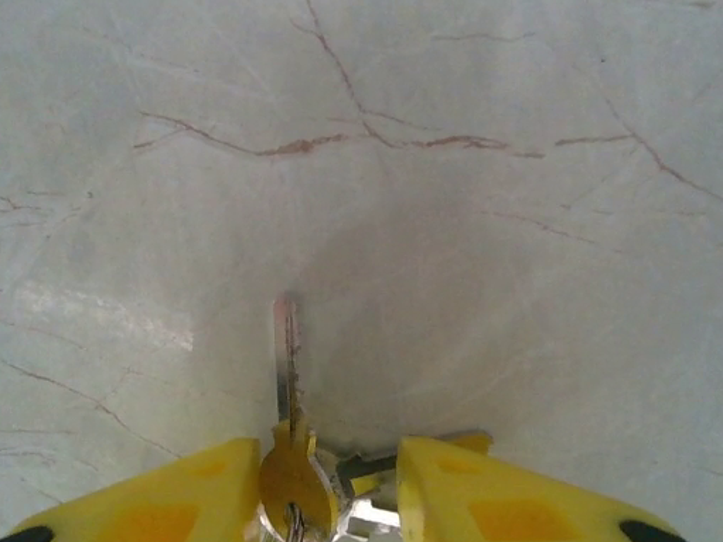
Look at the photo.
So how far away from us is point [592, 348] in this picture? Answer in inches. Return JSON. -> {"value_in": 3.5}
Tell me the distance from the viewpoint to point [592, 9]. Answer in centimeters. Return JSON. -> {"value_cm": 7.3}
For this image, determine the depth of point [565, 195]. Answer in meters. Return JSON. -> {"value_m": 0.080}
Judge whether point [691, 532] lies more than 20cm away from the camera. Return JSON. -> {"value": false}
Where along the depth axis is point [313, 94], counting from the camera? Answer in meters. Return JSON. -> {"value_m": 0.077}
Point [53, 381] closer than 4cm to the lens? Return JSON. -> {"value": false}
